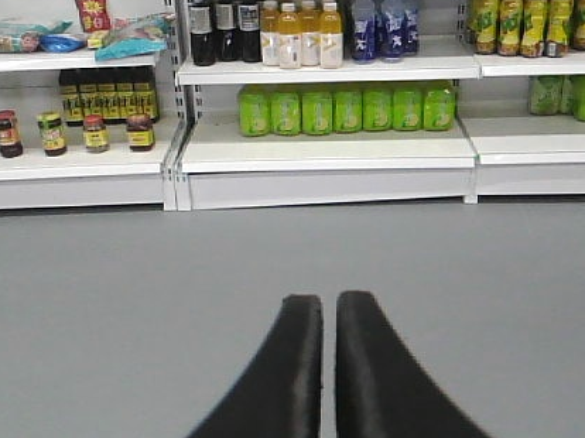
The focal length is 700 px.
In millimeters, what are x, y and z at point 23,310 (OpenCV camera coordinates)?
(-657, 220, 1774)

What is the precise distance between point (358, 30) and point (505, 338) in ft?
3.20

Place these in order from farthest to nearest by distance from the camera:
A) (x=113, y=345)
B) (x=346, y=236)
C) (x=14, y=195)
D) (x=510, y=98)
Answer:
1. (x=510, y=98)
2. (x=14, y=195)
3. (x=346, y=236)
4. (x=113, y=345)

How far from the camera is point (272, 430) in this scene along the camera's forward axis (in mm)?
78

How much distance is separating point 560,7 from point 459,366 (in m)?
1.11

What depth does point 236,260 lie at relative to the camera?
1918 mm

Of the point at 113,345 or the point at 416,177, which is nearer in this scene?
the point at 113,345

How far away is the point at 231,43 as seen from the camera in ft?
6.83

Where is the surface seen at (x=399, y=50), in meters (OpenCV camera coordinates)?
(0.317, -0.505, 2.053)

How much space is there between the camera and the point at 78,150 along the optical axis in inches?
87.13

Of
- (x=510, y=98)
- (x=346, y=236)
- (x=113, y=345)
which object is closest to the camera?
(x=113, y=345)

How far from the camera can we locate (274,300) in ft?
5.77

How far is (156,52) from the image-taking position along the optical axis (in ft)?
6.64

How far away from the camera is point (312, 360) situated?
9.6cm

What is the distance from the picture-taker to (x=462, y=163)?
6.781 ft

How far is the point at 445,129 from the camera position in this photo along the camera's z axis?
87.27 inches

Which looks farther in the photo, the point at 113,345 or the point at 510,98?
the point at 510,98

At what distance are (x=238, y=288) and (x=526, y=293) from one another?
2.365 ft

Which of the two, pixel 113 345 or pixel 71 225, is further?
pixel 71 225

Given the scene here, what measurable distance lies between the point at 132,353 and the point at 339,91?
1.02 meters

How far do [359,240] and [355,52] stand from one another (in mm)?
563

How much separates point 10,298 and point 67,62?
674 mm

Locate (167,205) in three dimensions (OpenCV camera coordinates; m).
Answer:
(-0.382, -0.042, 2.161)
